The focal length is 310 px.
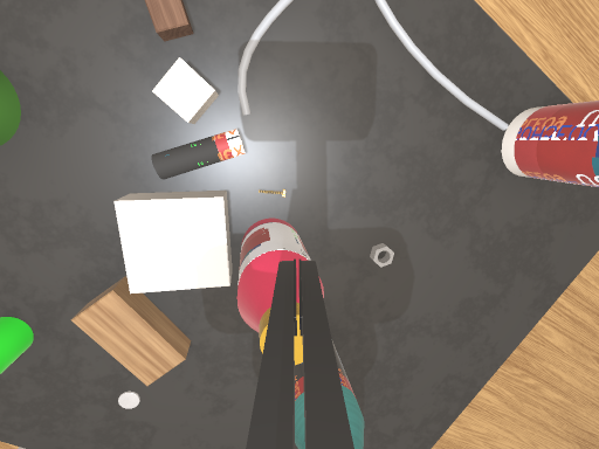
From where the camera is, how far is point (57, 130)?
0.240 m

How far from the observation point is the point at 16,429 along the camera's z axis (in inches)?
11.90

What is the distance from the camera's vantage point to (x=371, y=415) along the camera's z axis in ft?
1.203

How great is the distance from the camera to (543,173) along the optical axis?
27.1 cm

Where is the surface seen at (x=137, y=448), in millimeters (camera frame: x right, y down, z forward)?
(-172, 238, 329)

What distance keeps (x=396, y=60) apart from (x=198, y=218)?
21.1 cm

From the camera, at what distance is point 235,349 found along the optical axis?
31.5 centimetres

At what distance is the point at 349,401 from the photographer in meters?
0.215

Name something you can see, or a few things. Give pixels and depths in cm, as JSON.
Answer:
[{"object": "block", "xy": [185, 91], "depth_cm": 21.9}, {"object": "box", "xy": [174, 240], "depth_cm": 24.2}, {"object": "bolt", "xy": [275, 192], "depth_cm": 27.4}, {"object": "battery", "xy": [198, 154], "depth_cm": 24.1}, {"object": "nut", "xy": [385, 258], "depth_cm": 30.9}, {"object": "bottle", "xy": [262, 274], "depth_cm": 18.3}]

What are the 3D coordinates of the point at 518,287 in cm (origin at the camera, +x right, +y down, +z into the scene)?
(24.7, 7.0, 34.9)

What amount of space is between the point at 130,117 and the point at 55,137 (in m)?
0.059

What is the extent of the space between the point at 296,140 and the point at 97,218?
0.593 feet

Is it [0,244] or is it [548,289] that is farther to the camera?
[548,289]

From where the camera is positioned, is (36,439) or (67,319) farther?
(36,439)

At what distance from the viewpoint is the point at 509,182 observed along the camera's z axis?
31.2 centimetres

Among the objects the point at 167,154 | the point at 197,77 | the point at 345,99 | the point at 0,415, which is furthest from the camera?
the point at 0,415

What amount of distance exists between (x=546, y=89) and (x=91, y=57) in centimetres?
39.2

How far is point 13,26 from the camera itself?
0.719ft
